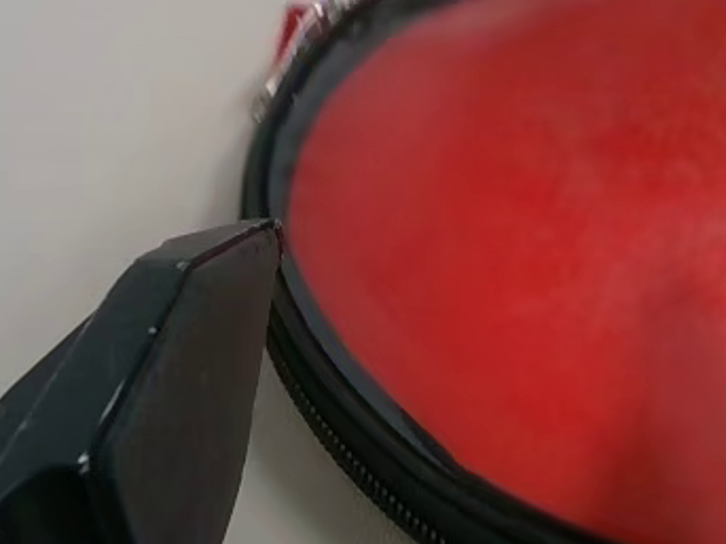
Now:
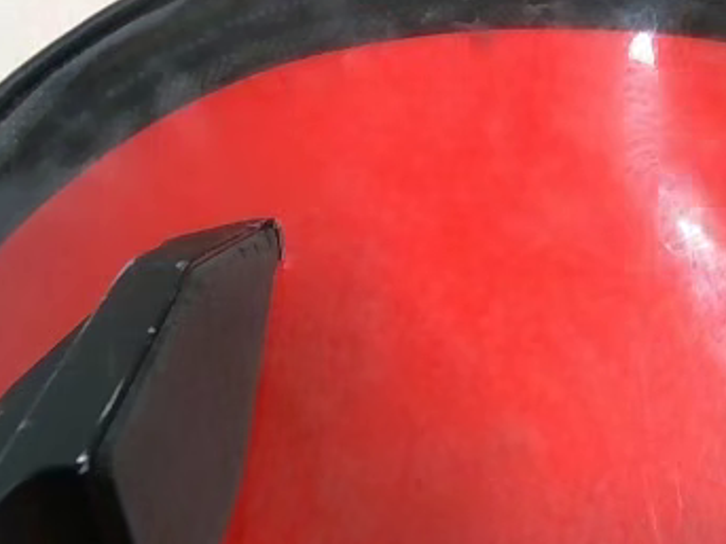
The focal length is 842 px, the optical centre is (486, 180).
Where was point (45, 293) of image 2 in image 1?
[433, 85]
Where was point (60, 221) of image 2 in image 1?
[439, 51]
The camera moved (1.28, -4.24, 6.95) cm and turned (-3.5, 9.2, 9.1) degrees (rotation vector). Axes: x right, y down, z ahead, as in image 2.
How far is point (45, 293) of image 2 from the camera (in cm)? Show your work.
Same point in image 1: (433, 85)
Lens distortion: small
With the camera's turn undone = (433, 85) rotated by (3.5, -9.2, -9.1) degrees = (275, 50)
Shift in y = 50 - 293 = -243 px
Pixels from centre = 50 - 180 = -130 px
Depth = (focal length * move down - pixels from centre * move ahead) / shift = (842 * (-4.24) - (-130) * 6.95) / (-243) = (-3570.08 - (-903.5)) / (-243) = -2666.58 / (-243) = 11.0 cm
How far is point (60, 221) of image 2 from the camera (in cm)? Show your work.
Same point in image 1: (439, 51)
Lens distortion: small
With the camera's turn undone = (439, 51) rotated by (3.5, -9.2, -9.1) degrees = (275, 14)
Shift in x = 275 - 60 = 215 px
Pixels from centre = 275 - 486 = -211 px
Depth = (focal length * move right - pixels from centre * move ahead) / shift = (842 * 1.28 - (-211) * 6.95) / 215 = (1077.76 - (-1466.45)) / 215 = 2544.21 / 215 = 11.8 cm
